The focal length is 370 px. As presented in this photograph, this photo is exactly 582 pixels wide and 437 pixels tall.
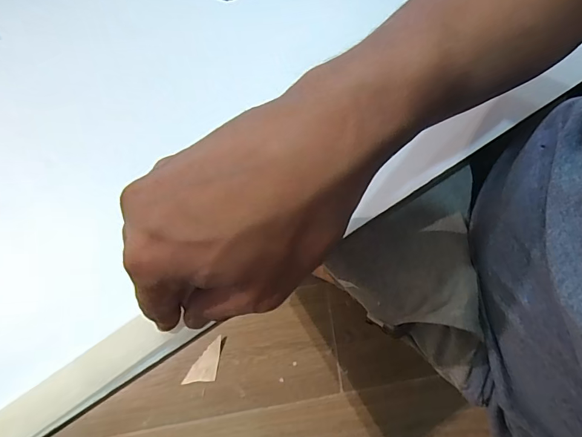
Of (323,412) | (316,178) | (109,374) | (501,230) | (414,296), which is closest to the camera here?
(316,178)

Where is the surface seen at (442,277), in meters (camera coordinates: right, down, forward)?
(0.136, 0.052, 0.320)

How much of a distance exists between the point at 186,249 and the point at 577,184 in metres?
0.273

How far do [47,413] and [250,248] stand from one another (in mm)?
183

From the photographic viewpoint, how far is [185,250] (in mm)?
153

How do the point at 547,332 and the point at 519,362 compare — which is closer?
the point at 547,332

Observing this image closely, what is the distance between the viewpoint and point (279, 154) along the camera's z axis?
14.6 cm

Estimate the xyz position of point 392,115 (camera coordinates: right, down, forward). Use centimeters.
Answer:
(4.2, -4.2, 14.6)

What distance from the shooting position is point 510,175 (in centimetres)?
30.5

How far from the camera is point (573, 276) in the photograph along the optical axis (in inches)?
8.75

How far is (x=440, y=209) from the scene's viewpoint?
1.099 ft

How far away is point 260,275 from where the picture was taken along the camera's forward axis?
15.8cm

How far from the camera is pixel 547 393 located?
0.926 feet

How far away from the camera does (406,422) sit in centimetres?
67.1

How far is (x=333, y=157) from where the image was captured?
0.144 meters

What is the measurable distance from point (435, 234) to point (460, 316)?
0.244 feet

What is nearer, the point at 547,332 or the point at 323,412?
the point at 547,332

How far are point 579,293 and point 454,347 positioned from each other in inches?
6.51

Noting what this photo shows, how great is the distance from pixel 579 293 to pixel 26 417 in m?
0.338

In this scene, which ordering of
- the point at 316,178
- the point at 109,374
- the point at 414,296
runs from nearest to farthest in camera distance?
the point at 316,178, the point at 109,374, the point at 414,296

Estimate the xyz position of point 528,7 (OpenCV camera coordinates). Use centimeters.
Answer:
(12.5, -11.1, 17.4)

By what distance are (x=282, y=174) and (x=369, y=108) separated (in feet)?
0.144
